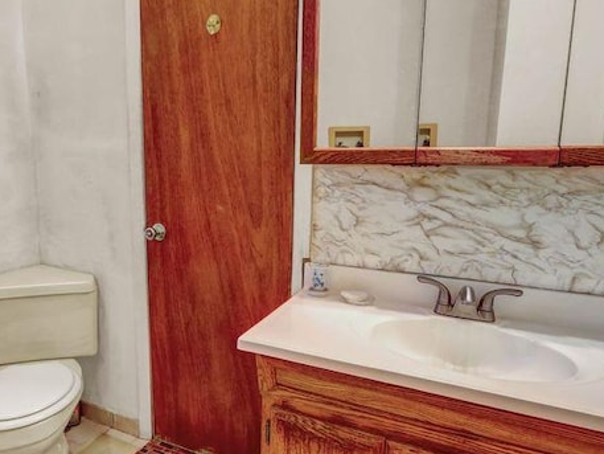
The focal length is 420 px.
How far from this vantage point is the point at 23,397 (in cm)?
141

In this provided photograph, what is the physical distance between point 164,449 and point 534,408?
1.56 metres

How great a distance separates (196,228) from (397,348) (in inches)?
34.1

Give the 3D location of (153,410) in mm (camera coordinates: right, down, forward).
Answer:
(-667, 824, 1840)

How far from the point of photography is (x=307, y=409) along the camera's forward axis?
1.04 meters

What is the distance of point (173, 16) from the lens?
1.54 m

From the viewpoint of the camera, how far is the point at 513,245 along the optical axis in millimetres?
1265

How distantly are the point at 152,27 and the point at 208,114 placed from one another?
41cm

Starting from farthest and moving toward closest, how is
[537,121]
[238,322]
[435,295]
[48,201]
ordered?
[48,201] → [238,322] → [435,295] → [537,121]

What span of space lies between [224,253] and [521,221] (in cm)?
99

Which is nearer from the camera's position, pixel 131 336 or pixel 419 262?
pixel 419 262

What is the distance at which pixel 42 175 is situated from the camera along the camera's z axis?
190 cm

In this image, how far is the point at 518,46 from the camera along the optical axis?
1.14 m

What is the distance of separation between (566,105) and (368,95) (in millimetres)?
514

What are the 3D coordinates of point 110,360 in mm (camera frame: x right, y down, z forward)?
(-885, 615, 1874)

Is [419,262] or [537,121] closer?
[537,121]

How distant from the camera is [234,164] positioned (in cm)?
153

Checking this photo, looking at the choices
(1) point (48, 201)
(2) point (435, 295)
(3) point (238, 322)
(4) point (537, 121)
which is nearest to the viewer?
(4) point (537, 121)

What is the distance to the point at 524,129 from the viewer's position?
3.73 ft

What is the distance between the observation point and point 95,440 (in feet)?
6.04

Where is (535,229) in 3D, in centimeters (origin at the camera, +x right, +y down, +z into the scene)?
(66, 1, 124)

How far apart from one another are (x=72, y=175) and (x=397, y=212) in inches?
55.9
